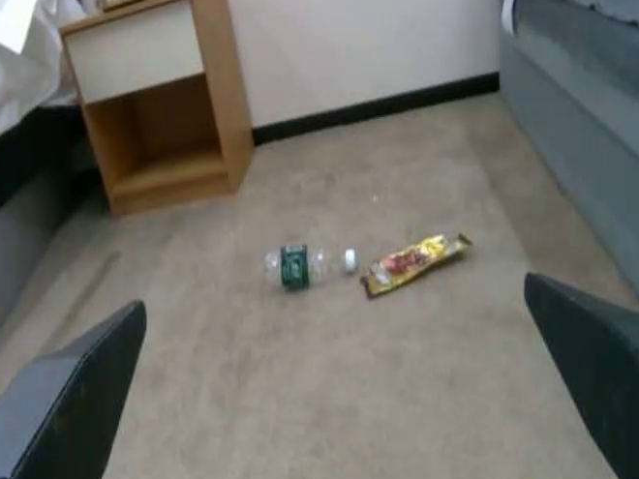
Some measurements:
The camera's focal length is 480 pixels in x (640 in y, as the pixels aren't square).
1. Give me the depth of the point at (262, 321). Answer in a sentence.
In camera coordinates, the point at (262, 321) has a depth of 90 centimetres.
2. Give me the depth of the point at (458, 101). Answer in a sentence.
In camera coordinates, the point at (458, 101) has a depth of 159 centimetres.
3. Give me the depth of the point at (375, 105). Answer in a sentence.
In camera coordinates, the point at (375, 105) has a depth of 161 centimetres.
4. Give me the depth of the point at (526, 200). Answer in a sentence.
In camera coordinates, the point at (526, 200) has a depth of 103 centimetres.
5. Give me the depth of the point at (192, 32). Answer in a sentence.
In camera coordinates, the point at (192, 32) has a depth of 125 centimetres.
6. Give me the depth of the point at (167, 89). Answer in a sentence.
In camera coordinates, the point at (167, 89) has a depth of 161 centimetres.
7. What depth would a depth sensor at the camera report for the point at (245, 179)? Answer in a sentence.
The distance from the camera to the point at (245, 179) comes out to 147 centimetres.
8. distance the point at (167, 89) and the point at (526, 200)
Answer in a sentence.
As the crow flies, the point at (167, 89) to the point at (526, 200) is 116 centimetres.
